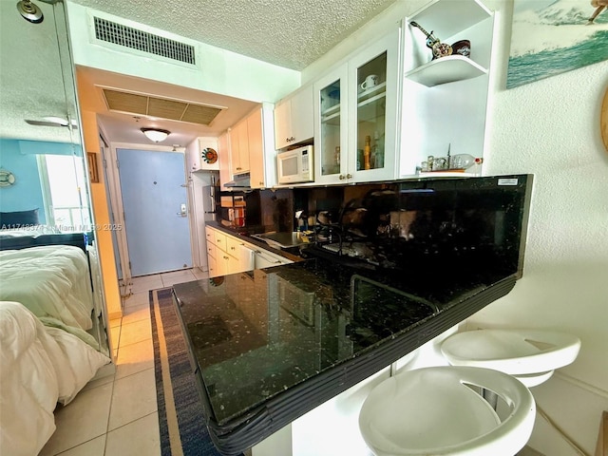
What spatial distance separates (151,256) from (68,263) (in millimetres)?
2499

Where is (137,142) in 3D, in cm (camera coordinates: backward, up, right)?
(-362, 125, -242)

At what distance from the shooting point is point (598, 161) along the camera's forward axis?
913mm

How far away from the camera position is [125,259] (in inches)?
146

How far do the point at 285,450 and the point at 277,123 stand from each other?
6.85ft

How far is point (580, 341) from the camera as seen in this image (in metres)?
0.98

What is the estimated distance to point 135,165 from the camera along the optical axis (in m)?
3.76

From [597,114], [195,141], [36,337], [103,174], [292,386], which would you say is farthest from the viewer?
[195,141]

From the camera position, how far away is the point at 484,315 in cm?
129

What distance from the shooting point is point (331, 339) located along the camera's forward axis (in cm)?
69

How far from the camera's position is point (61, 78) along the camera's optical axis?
1.50 m

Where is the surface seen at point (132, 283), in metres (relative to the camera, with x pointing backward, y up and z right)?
(-3.63, -0.81, -2.49)

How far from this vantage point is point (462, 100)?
1.23 m

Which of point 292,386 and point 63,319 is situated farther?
point 63,319

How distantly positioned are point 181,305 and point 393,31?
59.5 inches

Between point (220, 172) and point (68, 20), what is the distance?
205 centimetres

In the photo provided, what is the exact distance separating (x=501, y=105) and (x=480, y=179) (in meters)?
0.33

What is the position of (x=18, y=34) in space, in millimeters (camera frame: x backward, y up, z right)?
(-1425, 1103, -1629)

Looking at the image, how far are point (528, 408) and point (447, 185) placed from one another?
978 millimetres

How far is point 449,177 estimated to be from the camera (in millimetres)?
1196

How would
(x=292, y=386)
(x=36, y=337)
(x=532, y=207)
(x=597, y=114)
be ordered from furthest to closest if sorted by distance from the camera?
(x=36, y=337) → (x=532, y=207) → (x=597, y=114) → (x=292, y=386)

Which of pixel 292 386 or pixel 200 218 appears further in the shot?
pixel 200 218
